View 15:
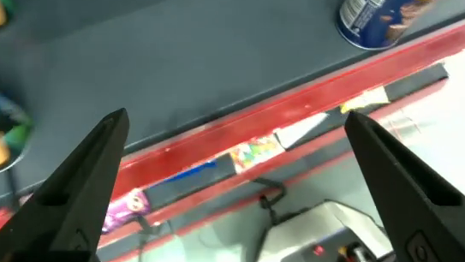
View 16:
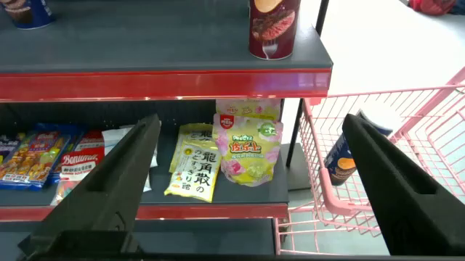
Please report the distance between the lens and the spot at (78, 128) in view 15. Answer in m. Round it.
0.24 m
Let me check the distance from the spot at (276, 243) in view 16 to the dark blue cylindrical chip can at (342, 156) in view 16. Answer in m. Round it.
0.59 m
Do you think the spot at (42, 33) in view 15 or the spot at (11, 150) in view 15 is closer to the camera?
The spot at (11, 150) in view 15
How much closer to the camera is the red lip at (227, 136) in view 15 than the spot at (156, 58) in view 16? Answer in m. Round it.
0.09 m
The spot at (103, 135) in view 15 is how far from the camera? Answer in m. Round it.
0.10 m
